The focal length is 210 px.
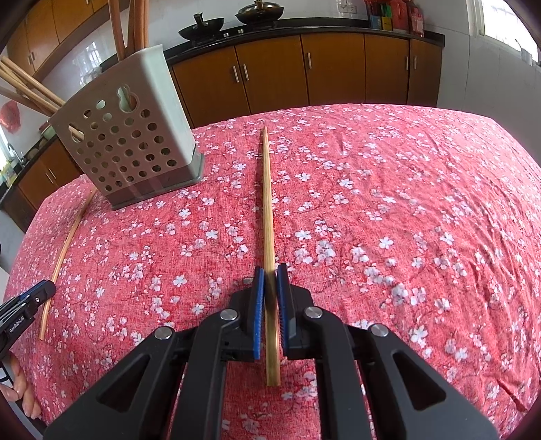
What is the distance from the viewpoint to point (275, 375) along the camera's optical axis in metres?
0.090

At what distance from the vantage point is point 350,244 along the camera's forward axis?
0.136 m

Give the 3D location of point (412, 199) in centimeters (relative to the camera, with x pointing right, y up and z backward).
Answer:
(12.0, 1.7, -15.1)

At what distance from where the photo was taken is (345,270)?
0.412ft

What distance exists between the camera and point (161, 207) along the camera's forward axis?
196 millimetres

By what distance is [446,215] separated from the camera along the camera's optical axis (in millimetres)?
133

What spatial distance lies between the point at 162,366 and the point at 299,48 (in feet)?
4.503

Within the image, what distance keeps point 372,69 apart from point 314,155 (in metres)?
1.377

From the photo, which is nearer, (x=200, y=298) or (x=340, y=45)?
(x=200, y=298)

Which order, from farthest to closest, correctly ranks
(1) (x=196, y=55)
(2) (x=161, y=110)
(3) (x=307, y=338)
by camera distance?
(1) (x=196, y=55), (2) (x=161, y=110), (3) (x=307, y=338)

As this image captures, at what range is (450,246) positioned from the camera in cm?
11.6

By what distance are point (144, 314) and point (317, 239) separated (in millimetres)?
136

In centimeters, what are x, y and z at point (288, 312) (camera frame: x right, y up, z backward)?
(0.7, -3.7, -8.1)

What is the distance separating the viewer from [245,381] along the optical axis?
0.300 ft

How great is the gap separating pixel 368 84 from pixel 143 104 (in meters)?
1.479

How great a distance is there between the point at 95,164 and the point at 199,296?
0.179 meters

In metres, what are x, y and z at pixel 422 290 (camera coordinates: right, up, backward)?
(0.096, -0.045, -0.104)

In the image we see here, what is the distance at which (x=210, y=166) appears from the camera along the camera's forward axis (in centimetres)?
22.5

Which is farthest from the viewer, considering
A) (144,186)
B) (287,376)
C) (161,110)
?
(144,186)

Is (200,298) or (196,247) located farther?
(196,247)

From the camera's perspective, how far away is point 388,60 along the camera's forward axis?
3.127ft

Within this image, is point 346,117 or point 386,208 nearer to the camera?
point 386,208

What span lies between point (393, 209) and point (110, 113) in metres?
0.251
